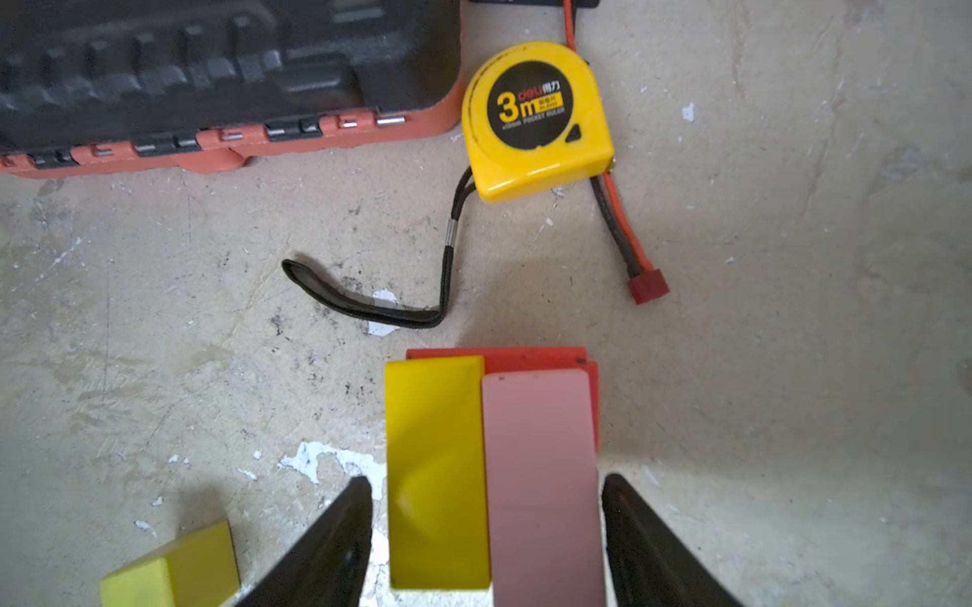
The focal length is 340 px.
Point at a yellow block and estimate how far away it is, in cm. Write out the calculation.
Pixel: (437, 462)
Edge pixels: (388, 475), (485, 473)
Size in the image = sqrt((485 - 388)**2 + (475 - 473)**2) = 97 px
Physical size ~ 2.7 cm
Depth = focal length * physical size / size in the image = 340 * 2.7 / 97 = 9.5 cm
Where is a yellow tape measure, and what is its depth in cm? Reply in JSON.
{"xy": [534, 120], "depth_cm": 13.9}
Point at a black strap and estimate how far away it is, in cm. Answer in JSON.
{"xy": [368, 310], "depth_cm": 16.1}
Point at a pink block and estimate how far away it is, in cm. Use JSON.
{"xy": [542, 473], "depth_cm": 8.9}
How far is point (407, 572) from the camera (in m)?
0.091
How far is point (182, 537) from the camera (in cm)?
15.3
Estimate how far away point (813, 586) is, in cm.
12.9
